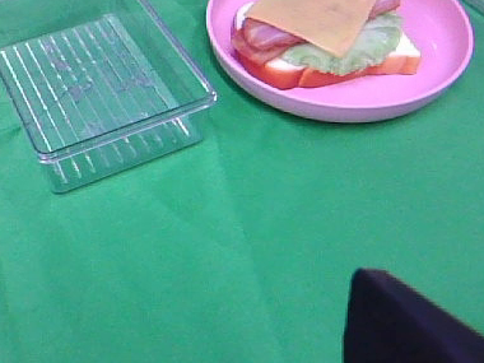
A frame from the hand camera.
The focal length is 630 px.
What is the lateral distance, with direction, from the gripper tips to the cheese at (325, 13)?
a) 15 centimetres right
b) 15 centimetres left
a
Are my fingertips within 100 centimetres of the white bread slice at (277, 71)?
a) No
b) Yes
b
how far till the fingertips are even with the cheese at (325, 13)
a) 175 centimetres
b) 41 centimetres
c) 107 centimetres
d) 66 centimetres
b
